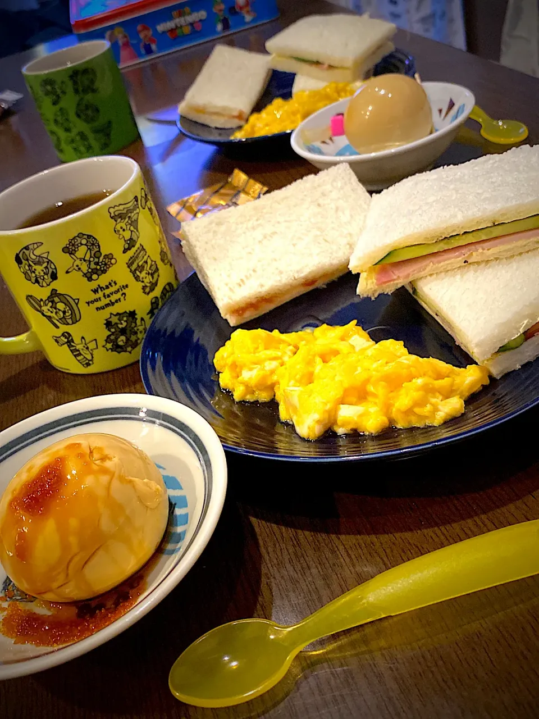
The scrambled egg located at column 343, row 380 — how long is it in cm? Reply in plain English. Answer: I'd put the scrambled egg located at column 343, row 380 at 12.5 cm.
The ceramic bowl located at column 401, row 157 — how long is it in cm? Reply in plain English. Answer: I'd put the ceramic bowl located at column 401, row 157 at 10.5 cm.
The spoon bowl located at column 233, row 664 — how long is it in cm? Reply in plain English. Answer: I'd put the spoon bowl located at column 233, row 664 at 4.7 cm.
